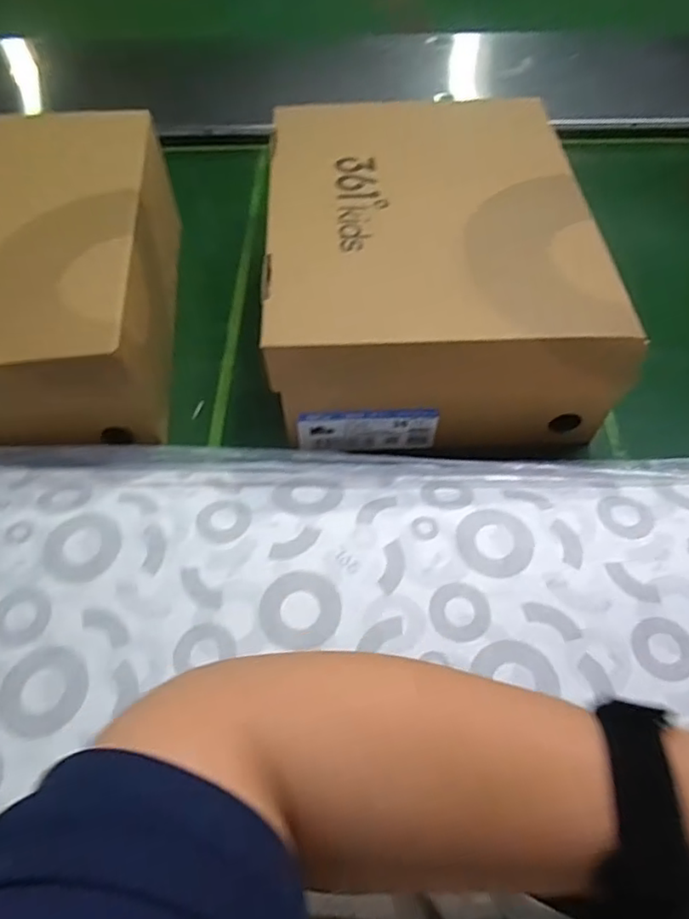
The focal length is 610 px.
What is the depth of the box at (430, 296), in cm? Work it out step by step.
Edges: (259, 337), (647, 339)
True size ≈ 32.0 cm
Size in pixels = √((647 - 259)² + (339 - 337)²) = 388 px
Distance from the camera = focal length × true size / size in pixels = 610 × 32.0 / 388 = 50.3 cm
